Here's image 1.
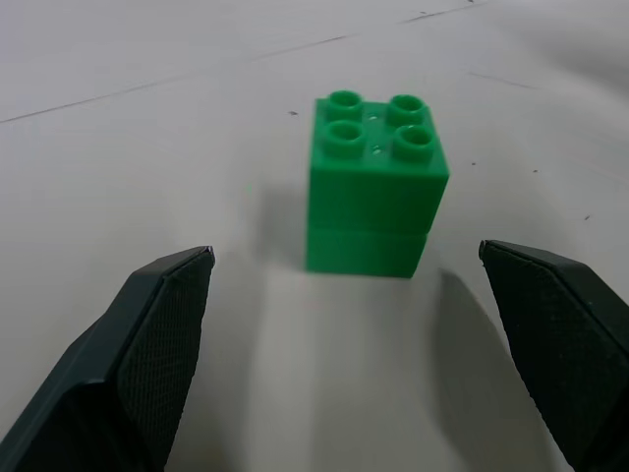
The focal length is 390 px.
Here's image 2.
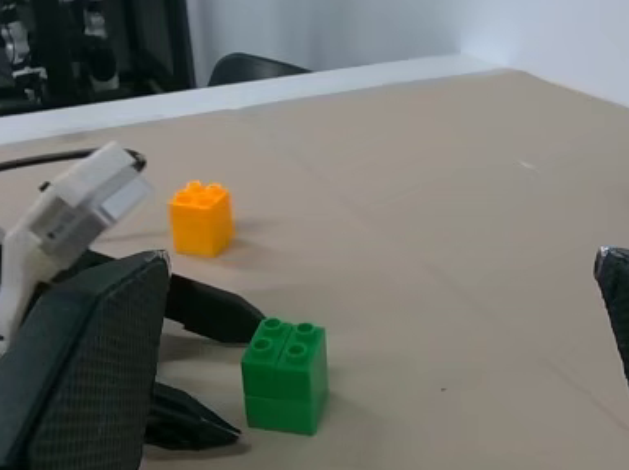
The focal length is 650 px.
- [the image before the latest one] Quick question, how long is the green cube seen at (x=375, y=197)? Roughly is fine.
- 5 cm
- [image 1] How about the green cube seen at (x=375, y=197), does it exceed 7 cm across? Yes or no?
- No
